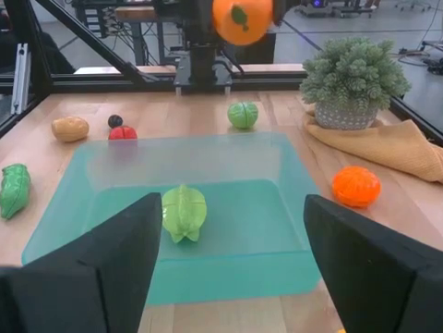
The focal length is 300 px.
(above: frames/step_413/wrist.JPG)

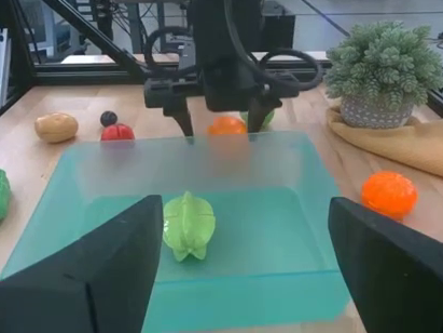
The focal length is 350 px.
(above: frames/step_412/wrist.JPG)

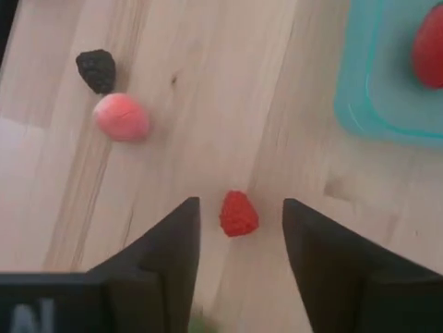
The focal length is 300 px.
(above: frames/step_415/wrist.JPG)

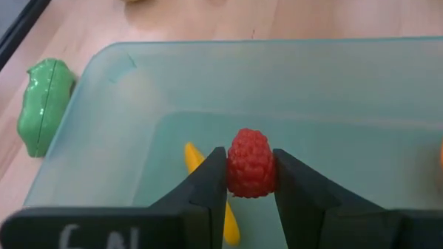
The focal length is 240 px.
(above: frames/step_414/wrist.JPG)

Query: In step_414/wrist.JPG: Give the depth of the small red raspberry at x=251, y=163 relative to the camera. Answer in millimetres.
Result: about 92 mm
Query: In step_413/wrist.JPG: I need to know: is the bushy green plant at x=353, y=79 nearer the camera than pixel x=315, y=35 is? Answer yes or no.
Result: yes
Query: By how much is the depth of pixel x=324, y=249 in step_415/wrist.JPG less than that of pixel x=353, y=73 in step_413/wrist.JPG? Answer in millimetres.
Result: 335 mm
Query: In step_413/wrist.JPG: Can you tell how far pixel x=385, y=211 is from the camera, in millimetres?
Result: about 364 mm
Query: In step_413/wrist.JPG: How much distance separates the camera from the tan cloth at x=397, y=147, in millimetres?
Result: about 434 mm
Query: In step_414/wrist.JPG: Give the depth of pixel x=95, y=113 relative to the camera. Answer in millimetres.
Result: about 135 mm
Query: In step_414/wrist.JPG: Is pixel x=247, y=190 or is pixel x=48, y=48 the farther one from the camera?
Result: pixel x=48, y=48
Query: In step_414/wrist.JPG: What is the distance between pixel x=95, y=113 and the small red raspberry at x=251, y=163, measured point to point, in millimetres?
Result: about 96 mm
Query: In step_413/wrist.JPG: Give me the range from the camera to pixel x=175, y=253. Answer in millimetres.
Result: about 306 mm
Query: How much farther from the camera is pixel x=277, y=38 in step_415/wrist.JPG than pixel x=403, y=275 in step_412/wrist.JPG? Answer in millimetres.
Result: 118 mm
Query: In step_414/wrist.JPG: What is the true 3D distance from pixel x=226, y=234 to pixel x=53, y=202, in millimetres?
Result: about 88 mm
